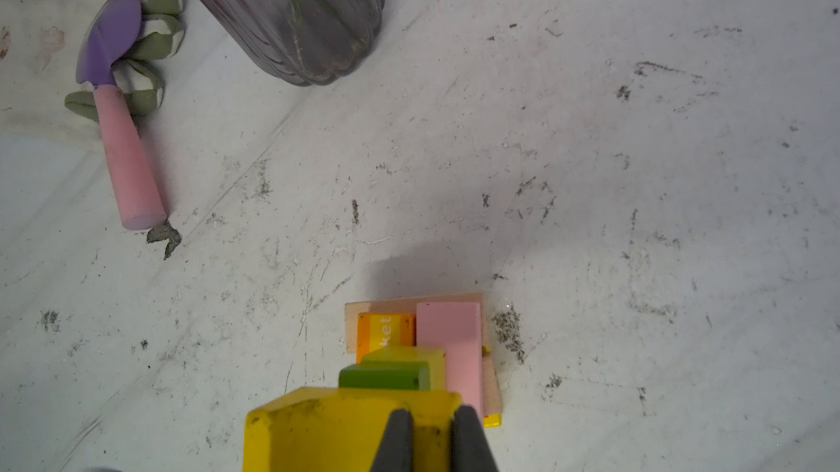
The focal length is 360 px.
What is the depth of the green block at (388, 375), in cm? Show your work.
Real size ≈ 3.2 cm
Edge pixels: (339, 374), (429, 376)
Apparent size = √((429 - 339)² + (376 - 374)²) = 90 px
Depth = focal length × real size / apparent size = 360 × 3.2 / 90 = 12.8 cm
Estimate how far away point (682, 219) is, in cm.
18.7
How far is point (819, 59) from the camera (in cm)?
18.3
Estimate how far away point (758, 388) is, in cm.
17.0
